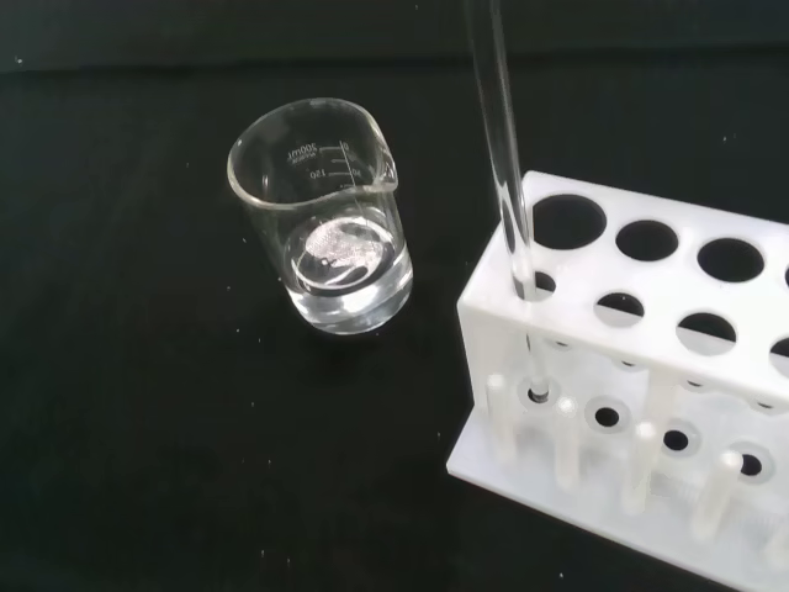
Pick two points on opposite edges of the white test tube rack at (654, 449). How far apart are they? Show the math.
True span ~ 13.2 cm
Edges: (605, 536), (673, 201)
Span in the image = sqrt((673 - 605)**2 + (536 - 201)**2) = 342 px
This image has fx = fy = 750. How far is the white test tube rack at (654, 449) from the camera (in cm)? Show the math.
Depth = focal length * true span / span in the image = 750 * 13.2 / 342 = 28.9 cm
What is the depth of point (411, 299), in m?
0.385
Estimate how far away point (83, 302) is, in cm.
42.2
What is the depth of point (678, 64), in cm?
45.3
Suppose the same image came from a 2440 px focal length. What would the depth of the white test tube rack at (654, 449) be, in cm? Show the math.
Depth = focal length * true span / span in the image = 2440 * 13.2 / 342 = 94.2 cm
